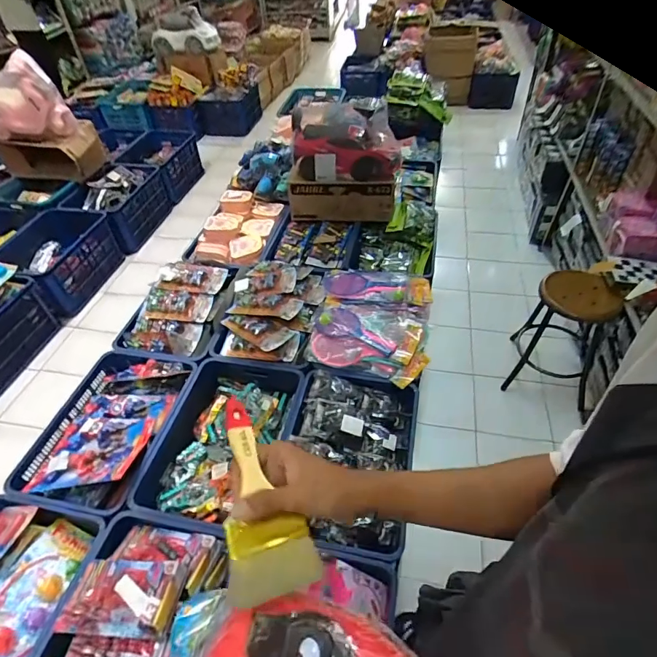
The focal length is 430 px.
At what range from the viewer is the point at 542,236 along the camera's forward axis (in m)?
2.302

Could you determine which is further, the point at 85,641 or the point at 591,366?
the point at 591,366

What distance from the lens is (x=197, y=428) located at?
5.164 ft

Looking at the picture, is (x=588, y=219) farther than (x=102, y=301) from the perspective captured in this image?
No

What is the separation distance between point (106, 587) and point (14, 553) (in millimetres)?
325

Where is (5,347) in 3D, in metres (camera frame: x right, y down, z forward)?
(-1.460, 0.087, 1.929)

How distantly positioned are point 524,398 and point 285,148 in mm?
1798

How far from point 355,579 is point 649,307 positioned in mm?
1281

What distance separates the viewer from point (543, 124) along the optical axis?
7.771 ft

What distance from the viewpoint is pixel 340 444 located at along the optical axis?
1342mm

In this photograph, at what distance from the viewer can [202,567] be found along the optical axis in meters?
1.074

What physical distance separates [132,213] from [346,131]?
134.6 cm

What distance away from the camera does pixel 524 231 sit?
8.121 ft

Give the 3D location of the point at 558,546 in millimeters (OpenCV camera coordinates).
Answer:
(150, 143, 279)

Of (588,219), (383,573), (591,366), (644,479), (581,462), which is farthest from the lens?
(588,219)

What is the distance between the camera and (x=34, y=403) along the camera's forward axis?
1.930 metres

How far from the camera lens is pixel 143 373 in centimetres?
161.4

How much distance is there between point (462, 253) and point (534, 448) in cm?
117.5

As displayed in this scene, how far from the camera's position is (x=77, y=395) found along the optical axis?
1.610 metres

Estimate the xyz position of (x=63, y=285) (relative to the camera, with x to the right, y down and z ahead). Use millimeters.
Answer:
(-1418, -232, 2286)

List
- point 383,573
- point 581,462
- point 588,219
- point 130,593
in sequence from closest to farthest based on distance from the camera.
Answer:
point 581,462, point 130,593, point 383,573, point 588,219

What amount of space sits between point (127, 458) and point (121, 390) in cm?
34.9

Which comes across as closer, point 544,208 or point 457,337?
point 457,337
